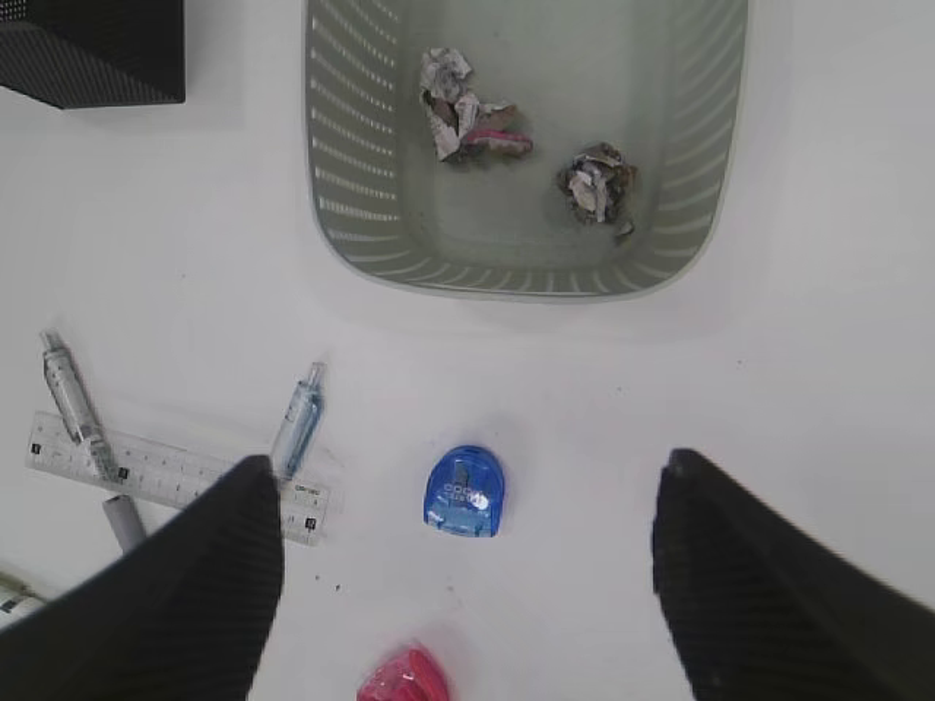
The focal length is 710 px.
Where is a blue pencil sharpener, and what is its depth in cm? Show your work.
Position in the image: (465, 488)
Opposite edges: (457, 535), (473, 447)
Apparent size = sqrt((473 - 457)^2 + (535 - 447)^2) = 89 px
Physical size: about 4.1 cm
Distance from the camera = focal length * physical size / apparent size = 710 * 4.1 / 89 = 32.7 cm
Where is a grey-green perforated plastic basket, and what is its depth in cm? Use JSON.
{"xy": [631, 73], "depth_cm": 33.5}
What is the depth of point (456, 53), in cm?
33.8
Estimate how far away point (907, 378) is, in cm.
32.2
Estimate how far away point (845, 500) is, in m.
0.33
